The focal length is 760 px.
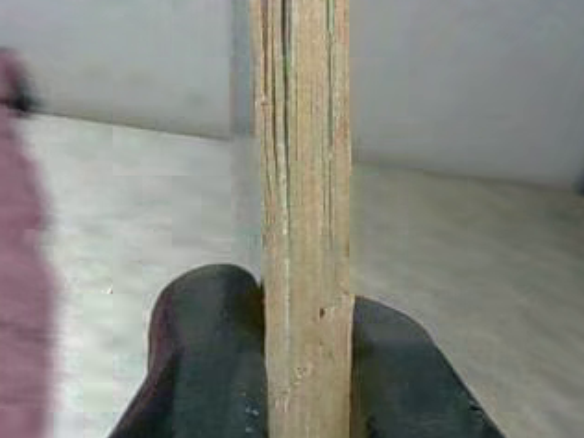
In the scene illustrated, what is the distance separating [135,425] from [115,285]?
84.6 centimetres

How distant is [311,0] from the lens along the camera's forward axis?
3.21 inches

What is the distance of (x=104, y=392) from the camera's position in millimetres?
710

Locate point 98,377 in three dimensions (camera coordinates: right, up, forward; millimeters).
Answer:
(-194, -159, 728)

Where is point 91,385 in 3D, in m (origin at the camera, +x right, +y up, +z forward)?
(-0.198, -0.163, 0.716)

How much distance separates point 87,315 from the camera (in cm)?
81.8

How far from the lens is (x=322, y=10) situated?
81 mm

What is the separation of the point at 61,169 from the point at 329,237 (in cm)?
111.4

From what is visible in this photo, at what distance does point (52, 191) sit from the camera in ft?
3.454

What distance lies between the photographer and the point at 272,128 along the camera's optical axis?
79mm

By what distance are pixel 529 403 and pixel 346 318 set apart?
0.909 m

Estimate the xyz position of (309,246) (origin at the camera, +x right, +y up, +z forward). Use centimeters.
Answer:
(0.2, -0.3, 7.5)

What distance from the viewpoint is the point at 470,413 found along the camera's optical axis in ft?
0.227

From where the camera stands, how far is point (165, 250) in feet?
3.254

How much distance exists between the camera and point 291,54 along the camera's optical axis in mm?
80
